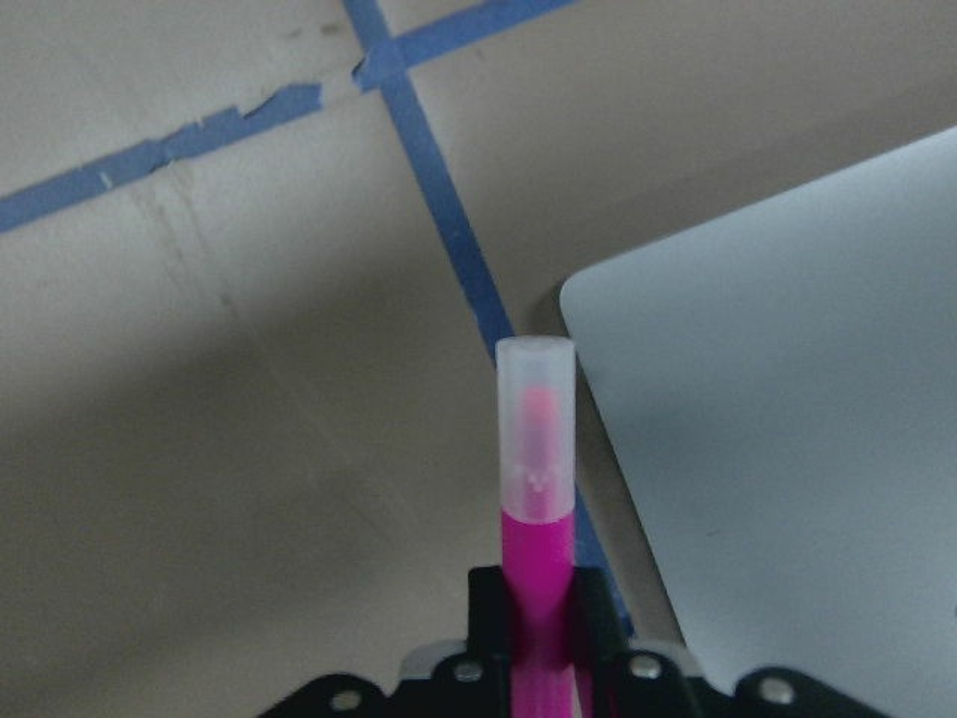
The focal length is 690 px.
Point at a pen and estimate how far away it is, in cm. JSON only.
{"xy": [536, 365], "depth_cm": 15.2}
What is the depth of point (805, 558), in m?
0.215
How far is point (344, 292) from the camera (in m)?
0.210
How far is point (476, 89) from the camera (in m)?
0.203
